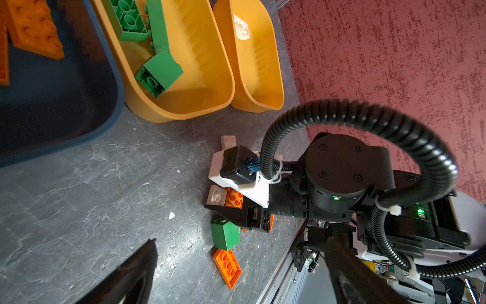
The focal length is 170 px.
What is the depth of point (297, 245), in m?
0.479
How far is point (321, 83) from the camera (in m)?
0.673
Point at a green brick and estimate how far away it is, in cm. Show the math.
Location: (225, 230)
Endpoints: (212, 235), (238, 233)
Apparent span = √((238 − 212)² + (235 − 233)²) = 26 px
Physical span ≈ 4.4 cm
Distance from the camera = focal length × physical span ÷ apparent span = 170 × 4.4 ÷ 26 = 28.8 cm
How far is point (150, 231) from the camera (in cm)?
22.0
